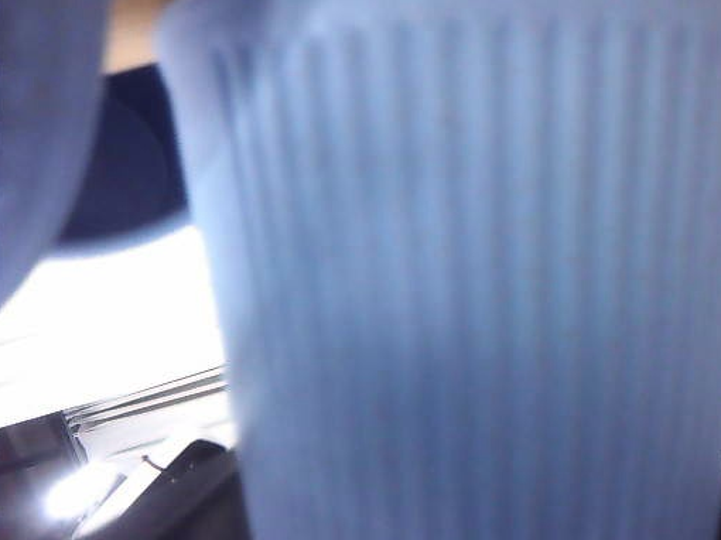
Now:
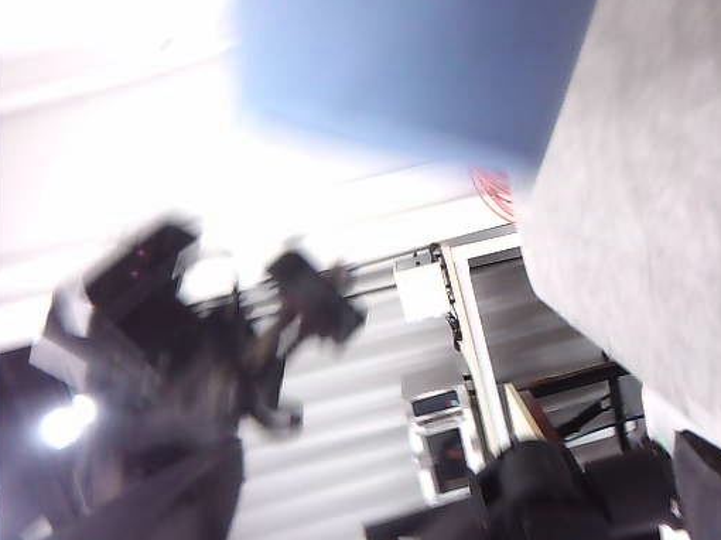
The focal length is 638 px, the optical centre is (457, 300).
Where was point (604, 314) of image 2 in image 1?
hidden
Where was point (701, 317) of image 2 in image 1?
out of view
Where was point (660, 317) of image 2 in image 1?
hidden
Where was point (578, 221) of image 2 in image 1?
hidden
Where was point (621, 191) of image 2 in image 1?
hidden
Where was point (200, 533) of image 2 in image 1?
on the gripper
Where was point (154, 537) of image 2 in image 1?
on the gripper
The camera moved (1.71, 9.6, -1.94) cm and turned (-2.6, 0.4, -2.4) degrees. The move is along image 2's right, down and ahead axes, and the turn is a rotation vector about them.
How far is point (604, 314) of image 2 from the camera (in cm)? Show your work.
Same point in image 1: hidden, so can't triangulate
Depth by eye ≈ 54.9 cm
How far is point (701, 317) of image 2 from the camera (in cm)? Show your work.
Same point in image 1: out of view, so can't triangulate
Depth by eye ≈ 36.0 cm
